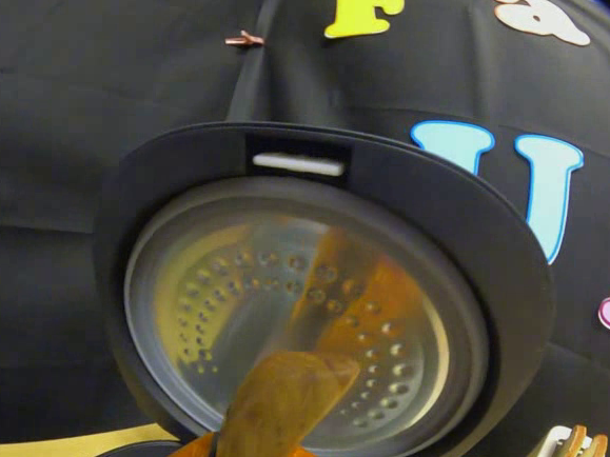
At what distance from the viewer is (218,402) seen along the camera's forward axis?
0.197 metres

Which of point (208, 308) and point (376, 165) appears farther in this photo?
point (208, 308)

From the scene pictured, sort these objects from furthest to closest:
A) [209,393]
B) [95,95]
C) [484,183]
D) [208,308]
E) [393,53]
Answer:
[95,95], [393,53], [209,393], [208,308], [484,183]

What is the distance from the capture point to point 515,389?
10.4 centimetres

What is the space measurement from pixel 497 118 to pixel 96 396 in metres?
1.480

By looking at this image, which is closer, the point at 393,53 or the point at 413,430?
the point at 413,430

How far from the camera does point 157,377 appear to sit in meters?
0.196

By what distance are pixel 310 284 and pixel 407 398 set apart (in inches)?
3.41

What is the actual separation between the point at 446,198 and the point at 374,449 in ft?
0.563

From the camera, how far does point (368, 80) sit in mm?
679

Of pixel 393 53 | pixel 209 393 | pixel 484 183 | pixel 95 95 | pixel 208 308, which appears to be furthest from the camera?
pixel 95 95

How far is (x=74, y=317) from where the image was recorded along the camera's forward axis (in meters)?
0.851

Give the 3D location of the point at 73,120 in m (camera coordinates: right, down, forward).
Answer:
(-0.640, -0.398, 0.775)

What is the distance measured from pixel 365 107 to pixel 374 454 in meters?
0.697

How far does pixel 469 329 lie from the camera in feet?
0.385

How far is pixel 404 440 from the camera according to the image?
153mm

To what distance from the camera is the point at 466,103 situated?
0.580 meters

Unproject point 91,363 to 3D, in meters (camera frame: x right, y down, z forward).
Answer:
(-0.715, 0.504, 0.889)

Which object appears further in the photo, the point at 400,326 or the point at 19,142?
the point at 19,142

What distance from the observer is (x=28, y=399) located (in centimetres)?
66.8

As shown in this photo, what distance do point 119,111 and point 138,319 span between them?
3.063ft

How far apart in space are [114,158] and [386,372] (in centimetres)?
100.7

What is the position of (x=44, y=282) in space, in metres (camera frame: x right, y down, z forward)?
(-0.755, 0.152, 0.766)
